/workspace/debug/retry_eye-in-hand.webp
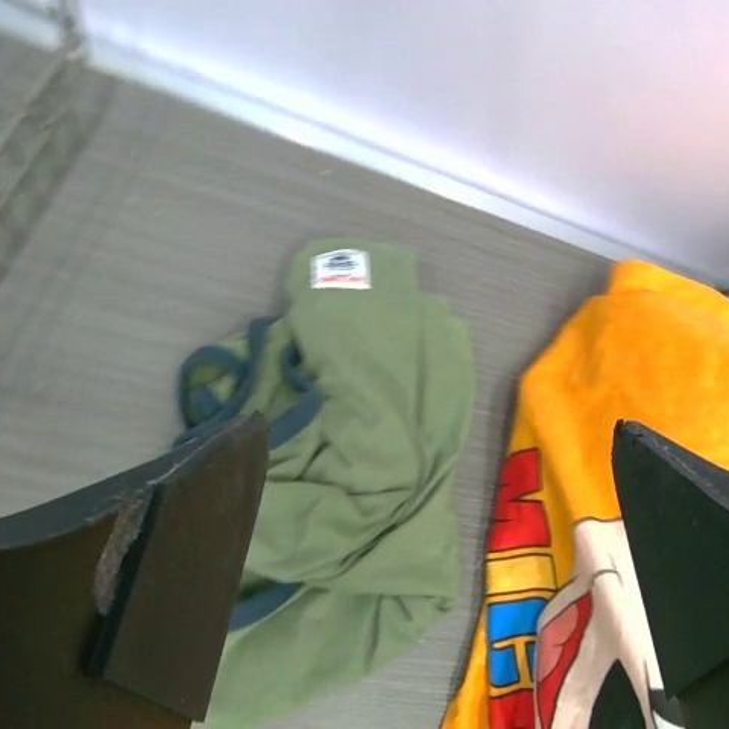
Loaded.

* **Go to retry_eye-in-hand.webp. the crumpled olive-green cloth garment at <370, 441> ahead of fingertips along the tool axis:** 14.2cm.
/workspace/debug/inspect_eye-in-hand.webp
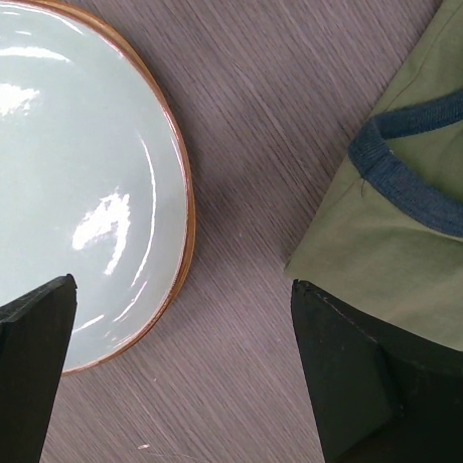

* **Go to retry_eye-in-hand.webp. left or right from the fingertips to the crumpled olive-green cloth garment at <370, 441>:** Left.
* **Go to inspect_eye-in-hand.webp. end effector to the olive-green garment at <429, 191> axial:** 5.2cm.
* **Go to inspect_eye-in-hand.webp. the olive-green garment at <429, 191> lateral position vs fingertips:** 11.4cm right.
